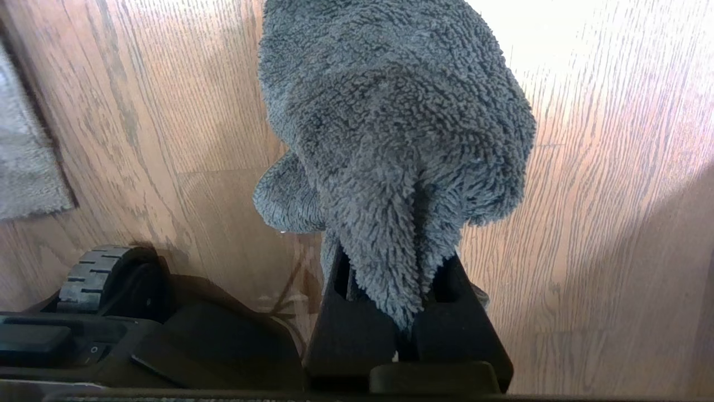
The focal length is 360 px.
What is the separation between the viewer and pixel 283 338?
22.61 inches

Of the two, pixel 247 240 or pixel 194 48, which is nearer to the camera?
pixel 194 48

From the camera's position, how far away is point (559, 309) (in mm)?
591

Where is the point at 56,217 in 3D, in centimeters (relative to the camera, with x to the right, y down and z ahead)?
(-43.7, 2.1, 51.5)

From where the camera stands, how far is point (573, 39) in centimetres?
42.2

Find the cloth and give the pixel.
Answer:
[390, 122]

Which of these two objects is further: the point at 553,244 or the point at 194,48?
the point at 553,244

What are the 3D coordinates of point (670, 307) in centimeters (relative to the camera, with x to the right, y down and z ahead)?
(50.5, 16.9, 58.0)

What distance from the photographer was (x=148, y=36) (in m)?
0.41

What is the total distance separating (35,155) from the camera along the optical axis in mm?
475

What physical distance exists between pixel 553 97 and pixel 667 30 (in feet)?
0.47

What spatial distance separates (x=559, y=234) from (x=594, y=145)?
13.6 cm

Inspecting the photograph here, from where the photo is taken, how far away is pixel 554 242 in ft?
1.76

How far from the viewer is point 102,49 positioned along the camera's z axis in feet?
1.38

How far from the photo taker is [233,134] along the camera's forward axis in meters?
0.46

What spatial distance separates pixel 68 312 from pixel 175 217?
0.529 ft

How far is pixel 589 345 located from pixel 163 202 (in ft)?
2.38
